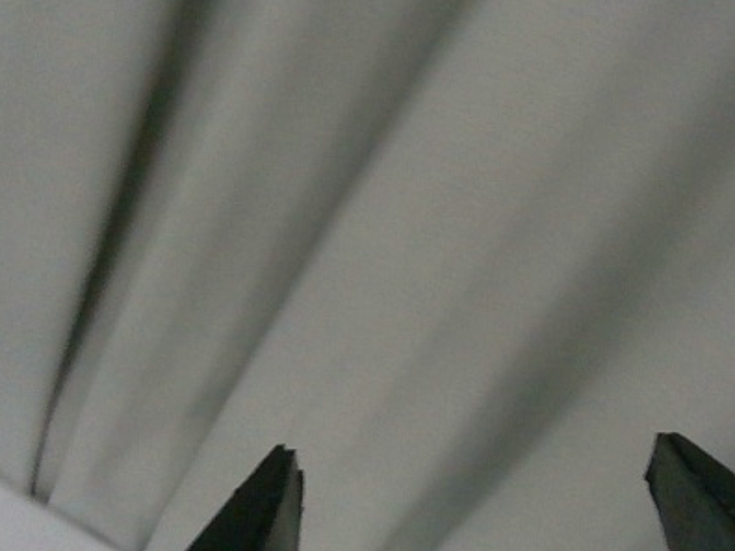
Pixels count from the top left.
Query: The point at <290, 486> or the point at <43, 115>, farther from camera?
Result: the point at <43, 115>
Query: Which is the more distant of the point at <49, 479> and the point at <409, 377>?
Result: the point at <49, 479>
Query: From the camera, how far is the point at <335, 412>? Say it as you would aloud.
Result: thirty-nine centimetres
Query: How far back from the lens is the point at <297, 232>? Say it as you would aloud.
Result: thirty-five centimetres
